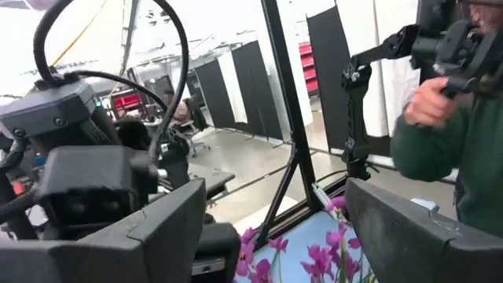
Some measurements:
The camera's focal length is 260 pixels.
Operator: Would you say the magenta blossom at pixel column 278, row 244 is less than 53 cm from the gripper's fingertips?
A. No B. Yes
Robot: B
